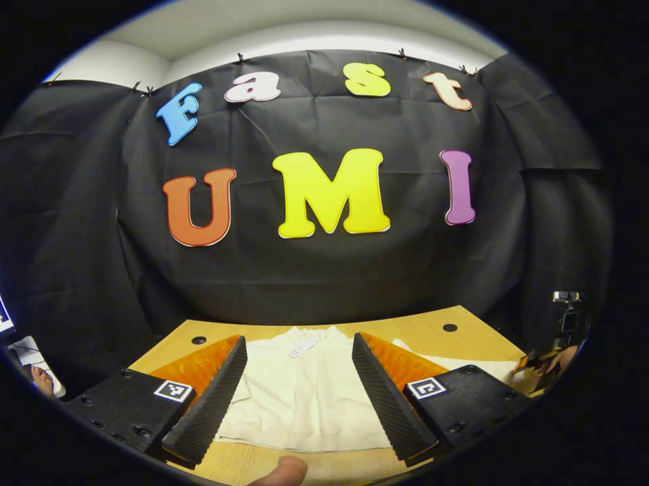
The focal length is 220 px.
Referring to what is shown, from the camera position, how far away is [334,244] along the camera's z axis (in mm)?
662

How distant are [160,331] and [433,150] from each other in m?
1.411

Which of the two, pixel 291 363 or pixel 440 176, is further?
pixel 440 176

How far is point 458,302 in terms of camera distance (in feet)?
2.310

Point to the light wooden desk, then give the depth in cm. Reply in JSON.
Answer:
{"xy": [412, 331], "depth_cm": 60.7}

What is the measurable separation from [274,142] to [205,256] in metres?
0.506

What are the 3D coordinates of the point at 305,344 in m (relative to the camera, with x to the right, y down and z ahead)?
(-0.048, 0.339, 0.570)

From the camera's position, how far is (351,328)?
26.24 inches

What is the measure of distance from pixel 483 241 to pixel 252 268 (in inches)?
33.93

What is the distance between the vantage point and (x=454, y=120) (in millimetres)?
628

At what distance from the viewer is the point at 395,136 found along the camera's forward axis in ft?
2.081

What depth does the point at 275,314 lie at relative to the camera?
2.272 feet

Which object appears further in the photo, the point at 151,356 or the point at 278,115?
the point at 278,115

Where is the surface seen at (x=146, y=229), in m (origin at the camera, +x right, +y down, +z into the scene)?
(-0.690, -0.068, 0.632)

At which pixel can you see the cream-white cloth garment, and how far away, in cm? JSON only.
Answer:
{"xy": [303, 391], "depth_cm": 35.9}

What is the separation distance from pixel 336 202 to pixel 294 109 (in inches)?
16.52

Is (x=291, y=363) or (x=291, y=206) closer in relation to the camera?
(x=291, y=363)

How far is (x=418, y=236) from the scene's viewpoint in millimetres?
668

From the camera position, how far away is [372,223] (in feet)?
2.144
